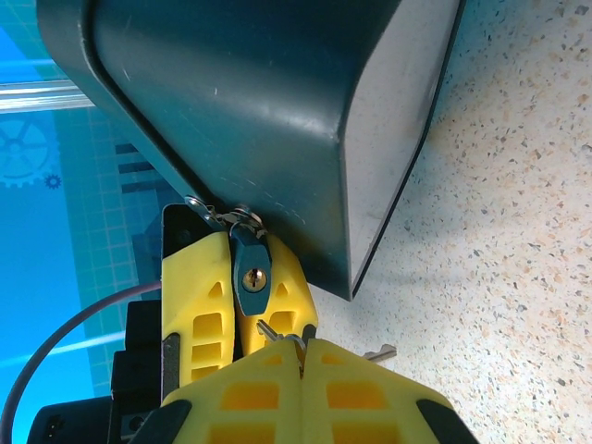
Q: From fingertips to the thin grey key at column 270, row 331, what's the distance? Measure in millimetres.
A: 40
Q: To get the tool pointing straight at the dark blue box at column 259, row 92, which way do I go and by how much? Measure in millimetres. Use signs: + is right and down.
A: [-9, -64]
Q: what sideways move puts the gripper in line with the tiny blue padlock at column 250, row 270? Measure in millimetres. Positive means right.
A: -17
